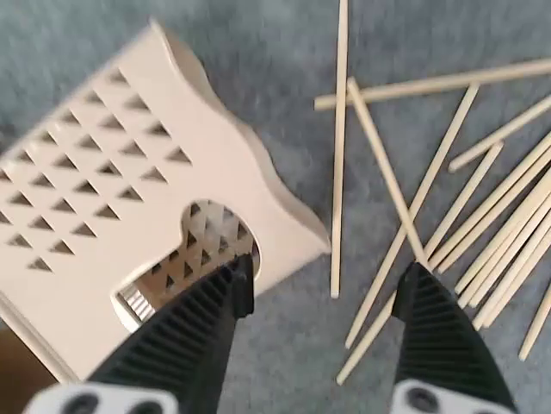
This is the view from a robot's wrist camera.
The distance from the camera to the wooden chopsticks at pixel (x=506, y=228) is 25.4 centimeters.
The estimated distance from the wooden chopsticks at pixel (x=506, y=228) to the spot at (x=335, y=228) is 11.0 centimeters.
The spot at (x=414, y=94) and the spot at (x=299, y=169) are 8.8 centimeters apart.
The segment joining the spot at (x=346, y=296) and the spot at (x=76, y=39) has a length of 25.3 centimeters.
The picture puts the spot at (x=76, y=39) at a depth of 26.0 centimeters.
